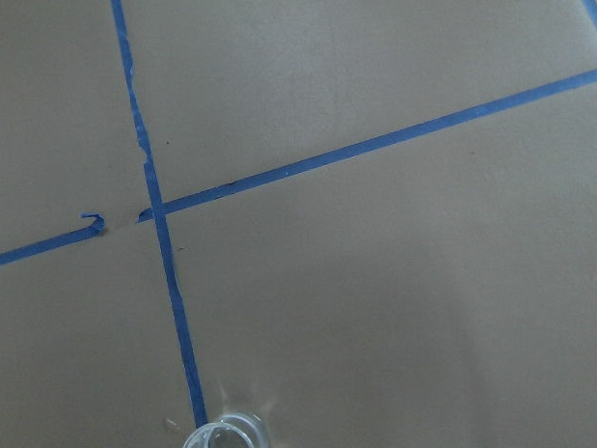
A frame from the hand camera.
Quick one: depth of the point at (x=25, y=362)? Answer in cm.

36.3 cm

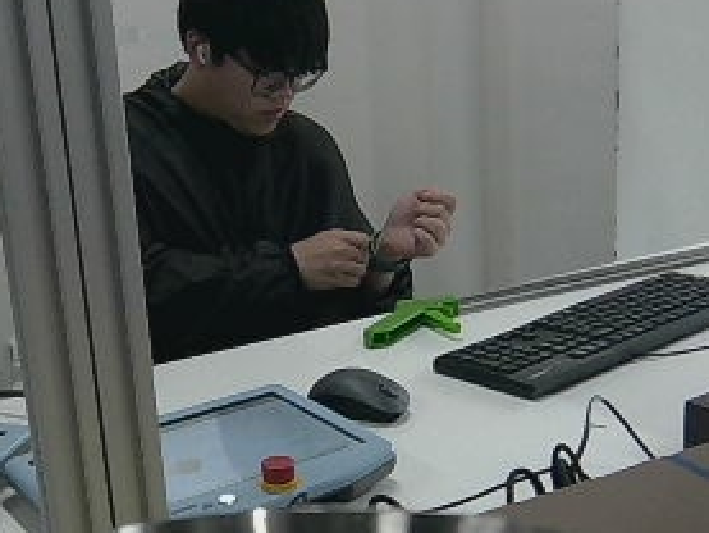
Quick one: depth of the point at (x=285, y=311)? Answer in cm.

158.4 cm

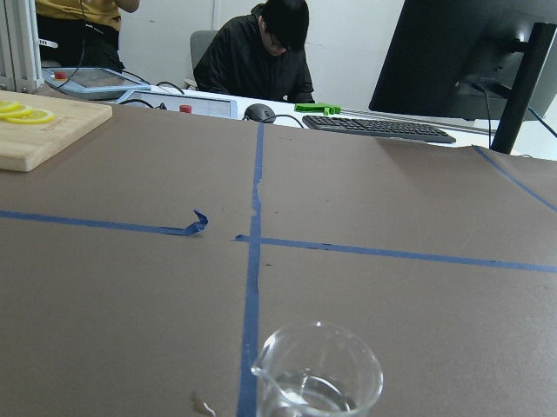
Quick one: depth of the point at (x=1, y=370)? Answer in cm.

20.9 cm

